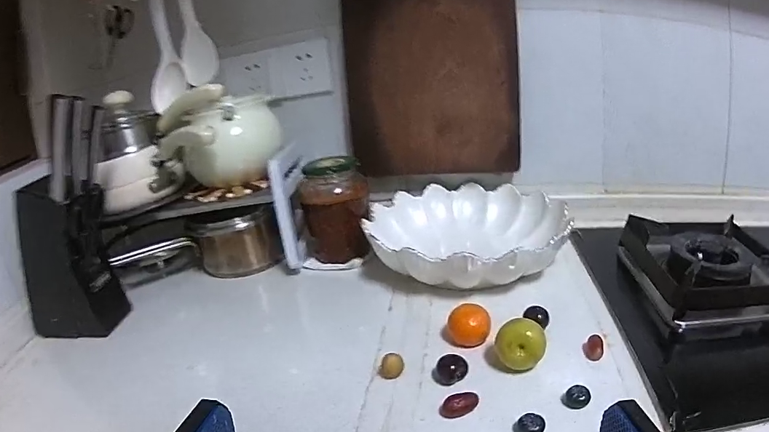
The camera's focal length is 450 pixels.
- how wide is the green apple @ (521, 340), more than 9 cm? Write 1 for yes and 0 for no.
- 0
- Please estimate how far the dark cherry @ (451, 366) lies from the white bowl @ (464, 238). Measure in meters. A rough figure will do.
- About 0.32 m.
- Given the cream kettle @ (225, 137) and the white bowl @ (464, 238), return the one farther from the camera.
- The white bowl.
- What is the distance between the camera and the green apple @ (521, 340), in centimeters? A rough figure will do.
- About 39 cm.
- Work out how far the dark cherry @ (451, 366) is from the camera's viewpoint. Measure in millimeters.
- About 397 mm.
